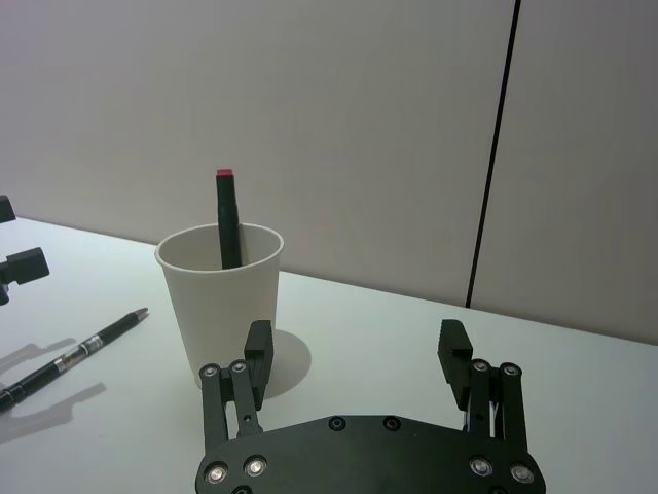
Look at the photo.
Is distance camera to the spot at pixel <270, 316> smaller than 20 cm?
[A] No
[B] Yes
[A]
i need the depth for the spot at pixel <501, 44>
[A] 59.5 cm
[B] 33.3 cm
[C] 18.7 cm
[B]
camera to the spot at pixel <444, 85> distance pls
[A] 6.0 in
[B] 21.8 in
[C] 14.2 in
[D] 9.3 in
[C]
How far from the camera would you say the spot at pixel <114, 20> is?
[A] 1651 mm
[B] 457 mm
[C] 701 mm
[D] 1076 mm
[B]
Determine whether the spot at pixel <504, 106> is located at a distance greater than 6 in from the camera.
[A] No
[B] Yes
[B]
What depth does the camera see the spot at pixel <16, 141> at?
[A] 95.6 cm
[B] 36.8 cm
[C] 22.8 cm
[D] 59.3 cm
[D]
